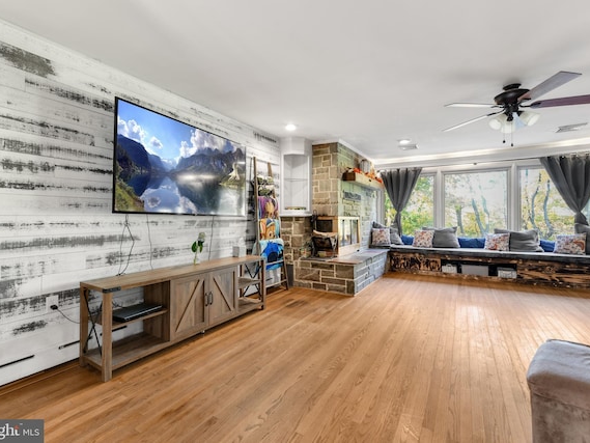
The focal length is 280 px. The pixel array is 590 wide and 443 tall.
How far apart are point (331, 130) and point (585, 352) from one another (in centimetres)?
369

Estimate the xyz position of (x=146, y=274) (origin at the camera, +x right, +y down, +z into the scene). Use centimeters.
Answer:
(-129, 46, 253)

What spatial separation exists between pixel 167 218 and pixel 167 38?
162 cm

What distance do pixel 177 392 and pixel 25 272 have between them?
1.39 meters

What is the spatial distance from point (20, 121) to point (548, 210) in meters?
7.57

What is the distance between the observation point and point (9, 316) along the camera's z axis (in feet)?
6.62

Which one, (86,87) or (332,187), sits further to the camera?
(332,187)

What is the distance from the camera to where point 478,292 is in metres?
4.31

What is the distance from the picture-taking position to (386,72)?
2.56m

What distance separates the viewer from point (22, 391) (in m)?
1.94

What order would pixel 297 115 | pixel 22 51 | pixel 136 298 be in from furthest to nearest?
pixel 297 115 > pixel 136 298 > pixel 22 51

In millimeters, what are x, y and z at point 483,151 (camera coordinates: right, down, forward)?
(3865, -1417, 5663)

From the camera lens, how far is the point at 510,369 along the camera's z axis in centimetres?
208

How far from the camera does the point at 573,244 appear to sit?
184 inches

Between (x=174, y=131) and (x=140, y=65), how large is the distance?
583mm

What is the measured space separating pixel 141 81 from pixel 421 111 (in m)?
3.16

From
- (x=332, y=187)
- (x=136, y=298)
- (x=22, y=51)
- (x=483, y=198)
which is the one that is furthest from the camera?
(x=483, y=198)

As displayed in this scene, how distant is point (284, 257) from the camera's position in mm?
4664

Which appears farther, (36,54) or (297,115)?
(297,115)

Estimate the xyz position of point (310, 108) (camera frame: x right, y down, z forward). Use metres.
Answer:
(0.20, -1.37, 3.44)

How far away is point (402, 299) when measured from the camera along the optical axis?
3.94 m

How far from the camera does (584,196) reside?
490cm

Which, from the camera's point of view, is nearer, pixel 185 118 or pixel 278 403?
pixel 278 403
